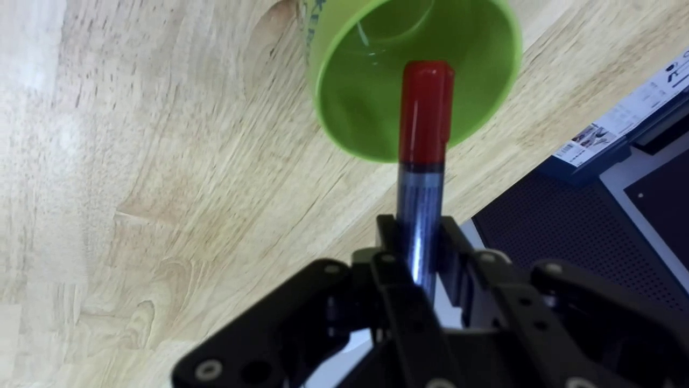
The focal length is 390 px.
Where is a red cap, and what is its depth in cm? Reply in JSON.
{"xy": [429, 74], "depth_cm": 14.3}
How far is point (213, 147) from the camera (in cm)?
28.8
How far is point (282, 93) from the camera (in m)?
0.263
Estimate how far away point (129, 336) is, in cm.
50.1
